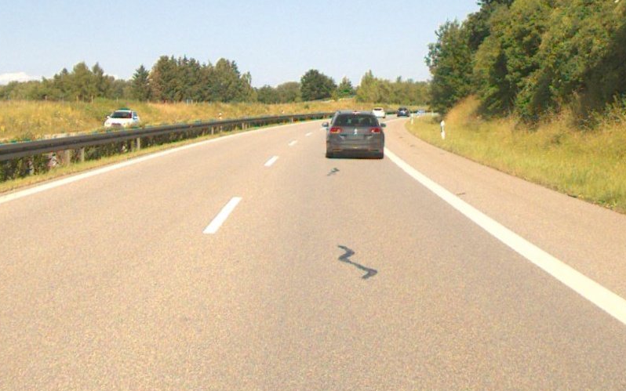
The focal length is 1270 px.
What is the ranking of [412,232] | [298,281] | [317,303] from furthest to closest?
[412,232] > [298,281] > [317,303]

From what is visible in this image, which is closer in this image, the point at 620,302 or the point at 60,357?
the point at 60,357

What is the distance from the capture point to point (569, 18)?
5068 cm

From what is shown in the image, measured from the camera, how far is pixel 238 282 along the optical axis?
1112 cm

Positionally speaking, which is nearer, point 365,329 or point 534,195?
point 365,329

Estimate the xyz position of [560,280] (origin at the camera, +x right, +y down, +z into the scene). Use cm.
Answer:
(227, 74, 1167)

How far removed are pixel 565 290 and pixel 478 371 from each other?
365 centimetres

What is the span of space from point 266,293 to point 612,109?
3297 cm

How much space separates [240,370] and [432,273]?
4.73m

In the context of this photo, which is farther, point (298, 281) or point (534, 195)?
point (534, 195)

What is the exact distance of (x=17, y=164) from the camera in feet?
86.7

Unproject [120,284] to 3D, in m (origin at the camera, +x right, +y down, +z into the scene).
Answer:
(-1.66, 0.73, 11.01)

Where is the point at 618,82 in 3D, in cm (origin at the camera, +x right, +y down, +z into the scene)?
(1008, -354, 4153)

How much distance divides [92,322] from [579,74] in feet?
138

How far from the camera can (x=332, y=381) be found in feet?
23.8

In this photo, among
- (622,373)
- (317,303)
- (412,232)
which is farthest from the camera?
(412,232)

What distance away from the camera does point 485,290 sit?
10826 mm

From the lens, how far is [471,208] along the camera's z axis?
19.7 m

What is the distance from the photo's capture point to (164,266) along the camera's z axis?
12.3m

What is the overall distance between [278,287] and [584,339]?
9.99 feet

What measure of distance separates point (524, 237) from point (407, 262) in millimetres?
3060

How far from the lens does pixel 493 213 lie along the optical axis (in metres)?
18.9

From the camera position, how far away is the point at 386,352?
26.6 ft
